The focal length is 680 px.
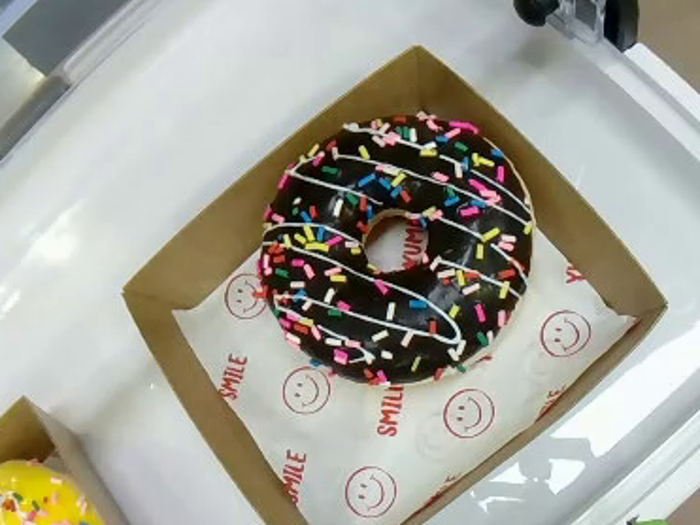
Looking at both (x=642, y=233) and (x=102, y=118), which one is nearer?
(x=642, y=233)

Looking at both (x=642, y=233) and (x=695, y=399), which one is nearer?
(x=695, y=399)

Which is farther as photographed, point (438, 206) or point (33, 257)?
point (33, 257)

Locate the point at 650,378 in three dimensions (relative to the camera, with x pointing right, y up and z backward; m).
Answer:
(0.103, -0.039, -0.217)

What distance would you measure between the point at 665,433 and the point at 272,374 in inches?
5.65

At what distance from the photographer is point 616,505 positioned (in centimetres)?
19.5

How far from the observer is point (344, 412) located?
0.243 m

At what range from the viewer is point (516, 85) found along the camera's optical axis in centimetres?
26.1

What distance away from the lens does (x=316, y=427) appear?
0.244 metres

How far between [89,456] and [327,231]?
0.141m

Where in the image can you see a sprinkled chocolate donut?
[399, 248]

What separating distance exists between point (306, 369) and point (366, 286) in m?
0.053

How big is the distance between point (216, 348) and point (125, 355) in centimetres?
4.3

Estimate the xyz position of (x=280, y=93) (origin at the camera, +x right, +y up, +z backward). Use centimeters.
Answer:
(-3.1, 7.3, -28.8)

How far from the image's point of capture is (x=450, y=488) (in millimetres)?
211

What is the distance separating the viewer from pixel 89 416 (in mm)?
270

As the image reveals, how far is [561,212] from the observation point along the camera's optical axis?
0.226 metres

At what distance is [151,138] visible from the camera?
30.0 cm
